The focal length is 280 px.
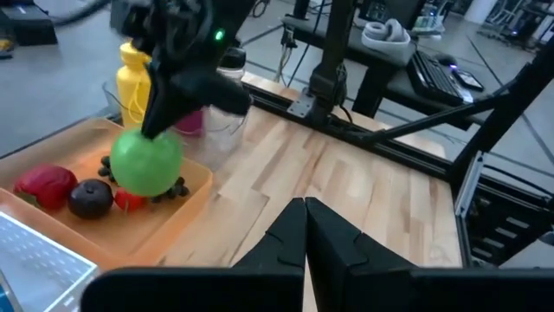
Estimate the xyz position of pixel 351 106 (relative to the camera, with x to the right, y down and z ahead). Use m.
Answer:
(0.281, -0.204, 1.089)

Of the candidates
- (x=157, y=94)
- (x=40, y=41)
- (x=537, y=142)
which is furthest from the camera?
(x=537, y=142)

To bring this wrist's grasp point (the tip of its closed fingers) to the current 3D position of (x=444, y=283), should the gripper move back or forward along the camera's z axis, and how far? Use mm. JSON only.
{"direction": "back", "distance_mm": 74}

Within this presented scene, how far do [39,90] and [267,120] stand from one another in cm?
223.7

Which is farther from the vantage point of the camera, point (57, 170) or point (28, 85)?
point (28, 85)

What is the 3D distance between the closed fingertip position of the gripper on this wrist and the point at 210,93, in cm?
16.6

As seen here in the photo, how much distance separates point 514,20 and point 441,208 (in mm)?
6306

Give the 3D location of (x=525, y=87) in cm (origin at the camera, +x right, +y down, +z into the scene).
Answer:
(46.5, -13.3, 52.3)

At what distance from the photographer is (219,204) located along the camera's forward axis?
49.0 cm

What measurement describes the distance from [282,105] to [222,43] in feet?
1.657

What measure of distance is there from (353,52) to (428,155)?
0.427 m

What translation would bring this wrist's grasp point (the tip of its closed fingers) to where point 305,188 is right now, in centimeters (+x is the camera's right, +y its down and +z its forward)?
(4.2, 4.1, 45.7)

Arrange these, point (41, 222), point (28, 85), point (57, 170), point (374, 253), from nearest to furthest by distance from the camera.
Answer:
point (374, 253), point (41, 222), point (57, 170), point (28, 85)

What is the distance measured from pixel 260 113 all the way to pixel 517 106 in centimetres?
55.5

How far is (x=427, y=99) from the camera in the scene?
913 millimetres

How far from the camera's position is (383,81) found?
95.4 centimetres

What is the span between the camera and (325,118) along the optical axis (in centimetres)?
73.3

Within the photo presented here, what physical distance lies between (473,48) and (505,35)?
1068 millimetres

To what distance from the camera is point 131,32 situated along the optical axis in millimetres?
250

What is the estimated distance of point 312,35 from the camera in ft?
3.226

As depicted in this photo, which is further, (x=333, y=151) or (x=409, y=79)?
(x=409, y=79)

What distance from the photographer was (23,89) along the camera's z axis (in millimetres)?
2033

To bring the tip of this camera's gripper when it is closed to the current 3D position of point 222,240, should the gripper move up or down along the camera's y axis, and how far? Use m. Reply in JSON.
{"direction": "down", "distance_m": 0.109}

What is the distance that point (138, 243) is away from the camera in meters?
0.403

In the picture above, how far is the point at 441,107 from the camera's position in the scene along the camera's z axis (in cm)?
89.6

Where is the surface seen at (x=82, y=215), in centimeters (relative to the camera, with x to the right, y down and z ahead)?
(-27.8, 8.0, 39.2)

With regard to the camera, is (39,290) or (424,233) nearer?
(39,290)
